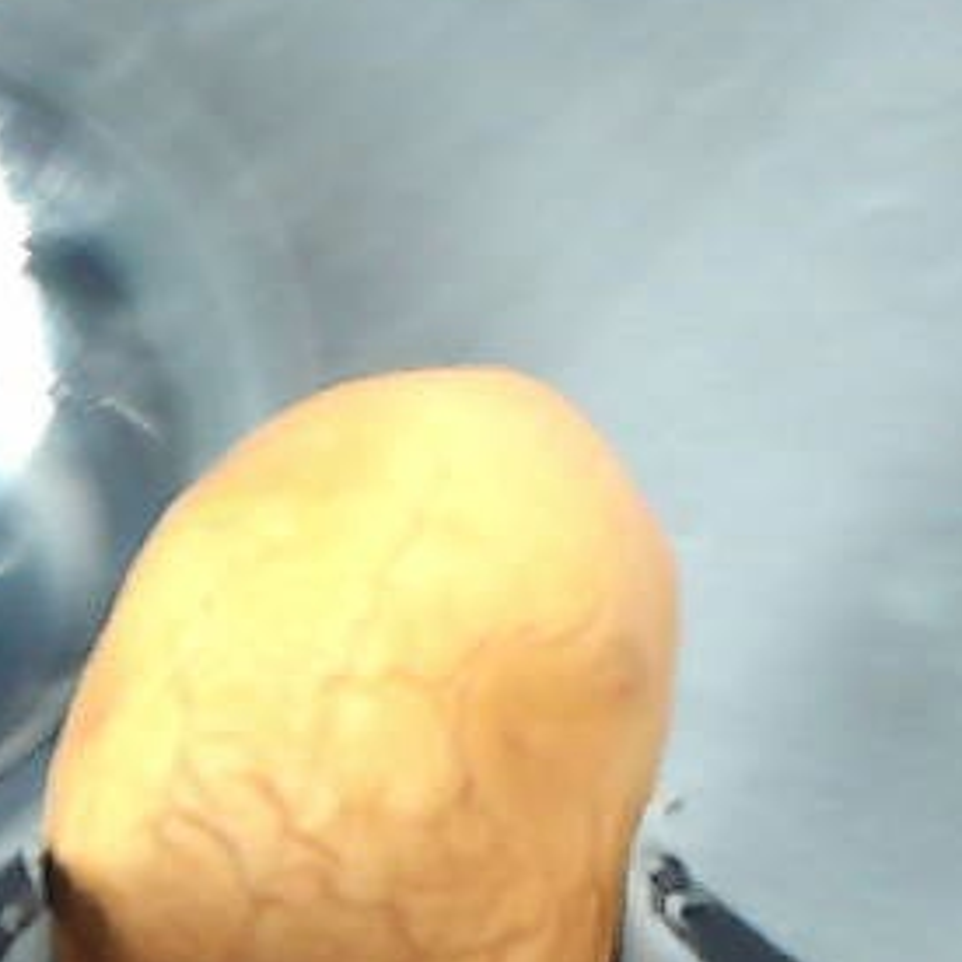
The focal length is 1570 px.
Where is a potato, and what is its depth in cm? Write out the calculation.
Location: (362, 750)
Edges: (51, 808), (614, 920)
Span in pixels = sqrt((614 - 51)^2 + (920 - 808)^2) = 574 px
True span: about 4.4 cm
Distance = focal length * true span / span in pixels = 1570 * 4.4 / 574 = 12.0 cm
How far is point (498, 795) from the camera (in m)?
0.114
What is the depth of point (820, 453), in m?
0.505
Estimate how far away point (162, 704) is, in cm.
11.8
